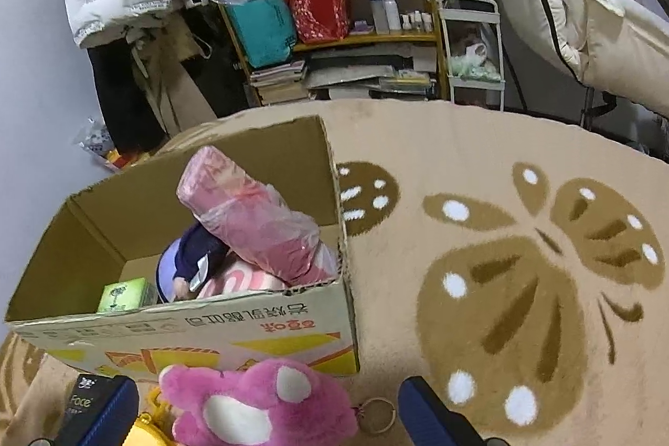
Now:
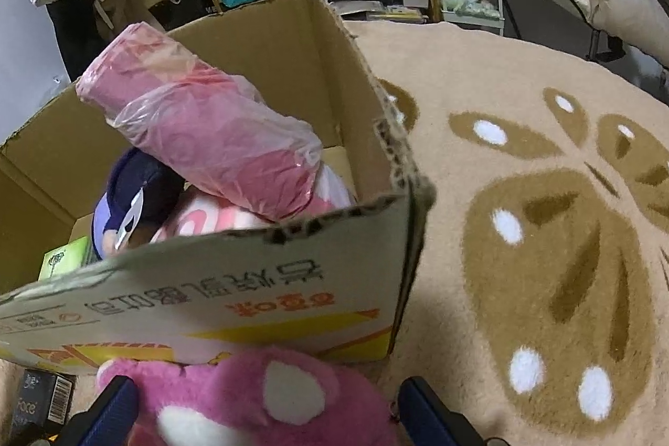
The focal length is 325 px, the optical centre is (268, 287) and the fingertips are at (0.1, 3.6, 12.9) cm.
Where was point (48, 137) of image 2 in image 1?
[113, 195]
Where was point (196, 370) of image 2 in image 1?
[231, 373]
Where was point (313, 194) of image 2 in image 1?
[312, 265]
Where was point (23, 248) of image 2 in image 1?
[86, 278]
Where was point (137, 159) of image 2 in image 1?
[201, 233]
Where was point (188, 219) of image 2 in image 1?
[231, 275]
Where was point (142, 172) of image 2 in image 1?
[206, 244]
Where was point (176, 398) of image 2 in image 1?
[219, 389]
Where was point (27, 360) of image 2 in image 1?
[91, 363]
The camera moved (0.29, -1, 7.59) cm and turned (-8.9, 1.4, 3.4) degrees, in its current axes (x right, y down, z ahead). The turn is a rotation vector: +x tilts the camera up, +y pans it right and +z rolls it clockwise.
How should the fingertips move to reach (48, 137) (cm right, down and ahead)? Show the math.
In image 1: (113, 195)
Lens distortion: too large to triangulate
Estimated depth ≈ 16.8 cm
Right of the camera ≈ -15.2 cm
Down from the camera ≈ -10.3 cm
From the fingertips = (right, down, depth) - fingertips = (-15.2, -10.3, 16.8) - (0.1, 3.6, 12.9) = (-15.3, -13.9, 3.9) cm
Between the fingers? no
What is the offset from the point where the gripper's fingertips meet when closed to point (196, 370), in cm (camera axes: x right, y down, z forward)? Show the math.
In image 1: (231, 373)
Lens distortion: small
Without the rotation = (231, 373) rotated by (8.9, -1.4, -3.4) degrees = (228, 323)
Parallax in y = 323 - 370 = -47 px
Pixels from centre = 323 - 287 = 36 px
Depth = (focal length · move down - pixels from centre · move ahead) / parallax = (325 · (-1) - 36 · 7.59) / (-47) = (-325 - 273.24) / (-47) = -598.24 / (-47) = 12.7 cm
Right of the camera ≈ -2.9 cm
Down from the camera ≈ 3.4 cm
From the fingertips = (right, down, depth) - fingertips = (-2.9, 3.4, 12.7) - (0.1, 3.6, 12.9) = (-3.0, -0.2, -0.2) cm
Between the fingers? maybe
